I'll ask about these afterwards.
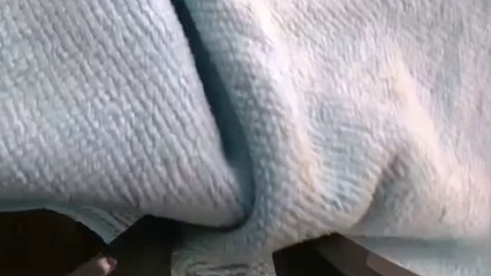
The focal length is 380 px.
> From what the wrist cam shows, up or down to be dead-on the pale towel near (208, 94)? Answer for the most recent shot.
Up
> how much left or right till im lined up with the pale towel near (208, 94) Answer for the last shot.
Left 0.8 centimetres
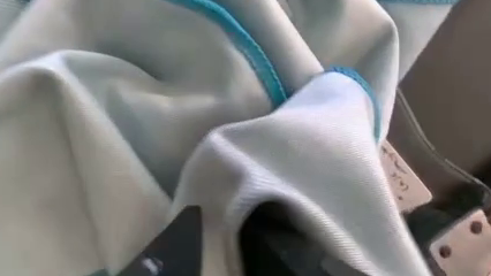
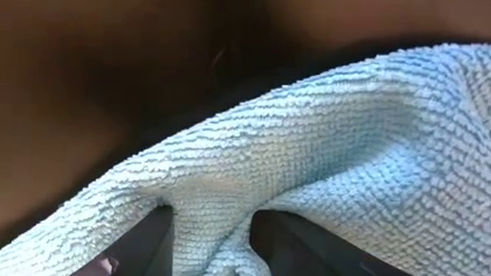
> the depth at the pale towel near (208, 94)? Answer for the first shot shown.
Approx. 7.9 centimetres
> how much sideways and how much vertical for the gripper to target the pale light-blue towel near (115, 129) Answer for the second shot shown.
Left 3.6 centimetres, up 2.2 centimetres
